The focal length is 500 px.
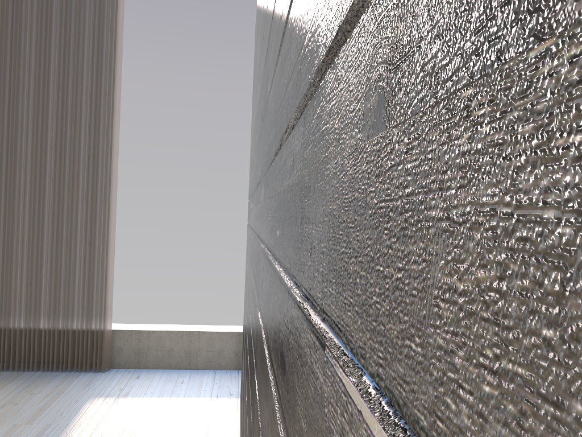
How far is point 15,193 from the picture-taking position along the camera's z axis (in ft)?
10.5

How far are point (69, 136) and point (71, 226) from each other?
571 millimetres

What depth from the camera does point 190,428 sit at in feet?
8.12

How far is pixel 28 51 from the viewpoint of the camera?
320 centimetres

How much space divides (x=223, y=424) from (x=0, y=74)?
2.54 m

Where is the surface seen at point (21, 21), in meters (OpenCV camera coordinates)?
(-1.71, -1.25, 3.20)

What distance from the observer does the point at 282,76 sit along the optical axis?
0.56m

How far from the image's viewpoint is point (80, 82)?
323 centimetres

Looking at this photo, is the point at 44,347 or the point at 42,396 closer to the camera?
the point at 42,396

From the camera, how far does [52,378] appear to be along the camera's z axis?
3.12m

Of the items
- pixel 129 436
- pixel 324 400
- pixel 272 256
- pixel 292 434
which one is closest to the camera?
pixel 324 400

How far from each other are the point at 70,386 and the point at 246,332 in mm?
1704

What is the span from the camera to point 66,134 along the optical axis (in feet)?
10.6

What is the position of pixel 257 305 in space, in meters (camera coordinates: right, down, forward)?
(-0.07, 0.17, 1.01)

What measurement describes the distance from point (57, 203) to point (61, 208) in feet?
0.13

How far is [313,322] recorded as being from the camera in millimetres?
265

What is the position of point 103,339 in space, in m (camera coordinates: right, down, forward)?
(-1.21, 0.78, 3.26)

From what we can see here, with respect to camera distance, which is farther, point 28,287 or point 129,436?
point 28,287

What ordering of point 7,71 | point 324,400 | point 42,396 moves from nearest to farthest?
1. point 324,400
2. point 42,396
3. point 7,71

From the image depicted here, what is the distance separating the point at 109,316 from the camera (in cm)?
329

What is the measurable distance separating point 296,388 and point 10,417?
2.75 meters

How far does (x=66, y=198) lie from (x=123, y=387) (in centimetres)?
123

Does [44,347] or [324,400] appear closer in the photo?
[324,400]
